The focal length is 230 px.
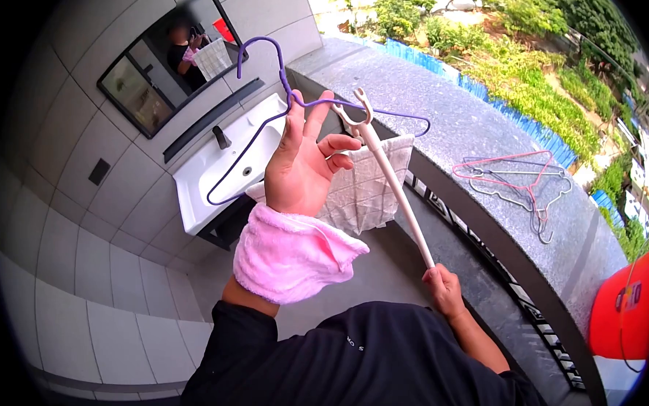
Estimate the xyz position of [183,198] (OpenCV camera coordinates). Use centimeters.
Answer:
(-78.4, -3.0, 106.8)

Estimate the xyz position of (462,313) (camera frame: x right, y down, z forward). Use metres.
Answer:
(0.287, 0.231, 0.362)

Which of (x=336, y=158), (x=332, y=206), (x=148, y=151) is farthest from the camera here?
(x=148, y=151)

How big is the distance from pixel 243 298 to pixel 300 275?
0.342 feet

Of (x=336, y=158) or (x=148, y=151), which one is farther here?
(x=148, y=151)

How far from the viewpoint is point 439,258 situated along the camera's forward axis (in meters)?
1.105

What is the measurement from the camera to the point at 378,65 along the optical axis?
872mm

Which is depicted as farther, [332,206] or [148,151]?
[148,151]

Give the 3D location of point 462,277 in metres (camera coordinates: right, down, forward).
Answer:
(0.752, 0.403, 1.008)

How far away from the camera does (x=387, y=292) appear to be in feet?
4.792

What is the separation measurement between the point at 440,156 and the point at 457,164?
5.8 cm

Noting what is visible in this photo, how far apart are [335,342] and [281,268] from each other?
0.408 feet

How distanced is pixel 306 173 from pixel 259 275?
5.95 inches

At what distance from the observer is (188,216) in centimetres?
100.0

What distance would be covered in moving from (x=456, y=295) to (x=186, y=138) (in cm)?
132.5

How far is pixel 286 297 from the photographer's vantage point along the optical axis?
316 mm

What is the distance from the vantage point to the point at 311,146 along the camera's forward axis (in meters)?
0.292

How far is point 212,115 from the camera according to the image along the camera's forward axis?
3.418ft

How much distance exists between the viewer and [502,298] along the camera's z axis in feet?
2.847

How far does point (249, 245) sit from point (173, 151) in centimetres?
109.6

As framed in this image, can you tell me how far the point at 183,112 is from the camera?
939 millimetres

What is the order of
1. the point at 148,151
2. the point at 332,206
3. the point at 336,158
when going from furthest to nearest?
the point at 148,151, the point at 332,206, the point at 336,158
